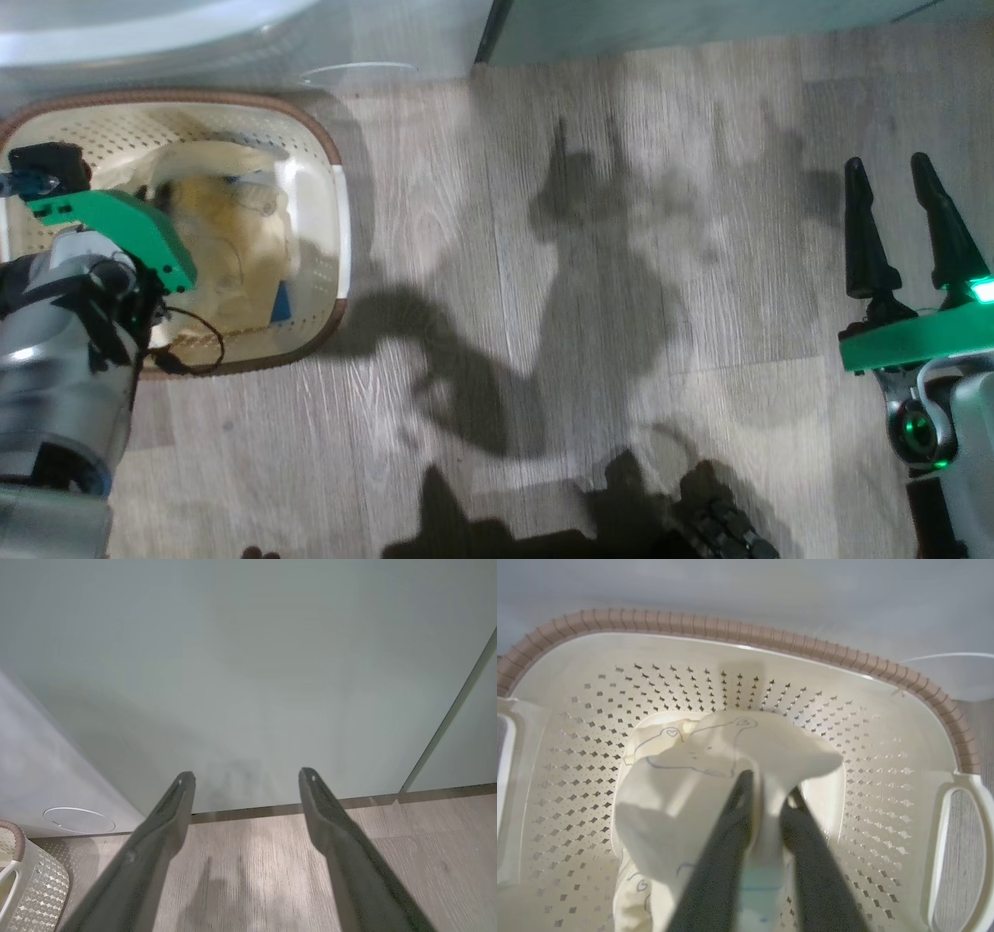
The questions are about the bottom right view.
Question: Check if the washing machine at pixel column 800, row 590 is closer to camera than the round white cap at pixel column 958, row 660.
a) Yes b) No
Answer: a

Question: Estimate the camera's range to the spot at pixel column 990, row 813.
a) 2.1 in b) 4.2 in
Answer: b

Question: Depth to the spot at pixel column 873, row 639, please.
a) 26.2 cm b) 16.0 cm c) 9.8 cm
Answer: b

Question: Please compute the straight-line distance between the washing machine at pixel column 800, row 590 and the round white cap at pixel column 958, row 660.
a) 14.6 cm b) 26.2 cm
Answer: a

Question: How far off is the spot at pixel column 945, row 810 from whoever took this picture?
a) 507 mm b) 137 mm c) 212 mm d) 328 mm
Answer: b

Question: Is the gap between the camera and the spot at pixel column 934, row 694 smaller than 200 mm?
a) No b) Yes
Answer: b

